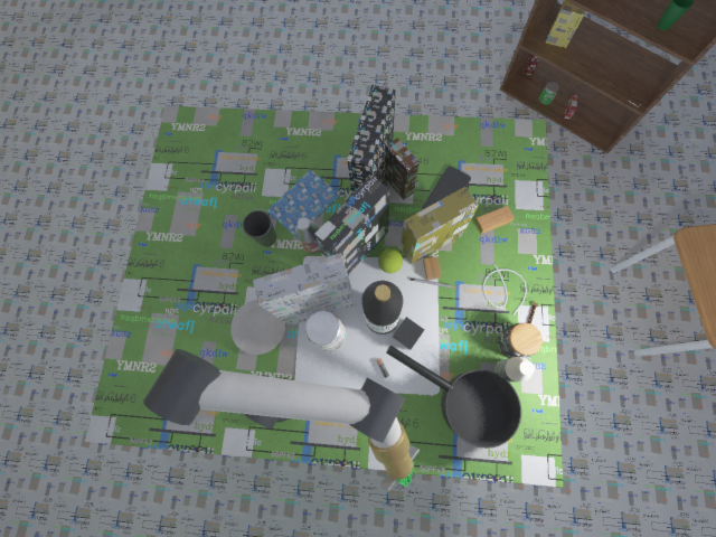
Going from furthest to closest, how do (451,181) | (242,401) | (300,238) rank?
(451,181), (300,238), (242,401)

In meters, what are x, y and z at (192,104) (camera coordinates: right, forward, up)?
(-0.908, 2.292, 0.902)

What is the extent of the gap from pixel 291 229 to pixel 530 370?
70.9 centimetres

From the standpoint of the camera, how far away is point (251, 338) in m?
1.106

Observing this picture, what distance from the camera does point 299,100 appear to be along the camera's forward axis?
7.431 feet

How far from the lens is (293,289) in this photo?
825mm

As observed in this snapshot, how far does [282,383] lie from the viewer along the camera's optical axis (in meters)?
0.698

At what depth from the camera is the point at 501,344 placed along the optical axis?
103.3cm

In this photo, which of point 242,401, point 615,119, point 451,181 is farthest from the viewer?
point 615,119

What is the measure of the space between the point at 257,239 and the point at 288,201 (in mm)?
170

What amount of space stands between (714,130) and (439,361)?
2.104 m

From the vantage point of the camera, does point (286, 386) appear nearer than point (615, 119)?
Yes

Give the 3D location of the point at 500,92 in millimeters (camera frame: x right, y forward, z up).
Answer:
(759, 2215, 937)

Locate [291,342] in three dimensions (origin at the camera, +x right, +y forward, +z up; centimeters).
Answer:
(-17.6, 110.1, -19.7)

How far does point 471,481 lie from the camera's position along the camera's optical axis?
1.714m

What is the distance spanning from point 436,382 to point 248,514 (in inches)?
48.98

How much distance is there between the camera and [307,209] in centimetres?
119.4

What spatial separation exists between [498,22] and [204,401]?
253.9cm

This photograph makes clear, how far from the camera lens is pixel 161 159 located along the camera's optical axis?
1275 millimetres

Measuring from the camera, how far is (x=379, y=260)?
3.614 feet

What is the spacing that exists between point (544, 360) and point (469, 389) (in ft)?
0.678

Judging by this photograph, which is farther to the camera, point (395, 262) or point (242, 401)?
point (395, 262)
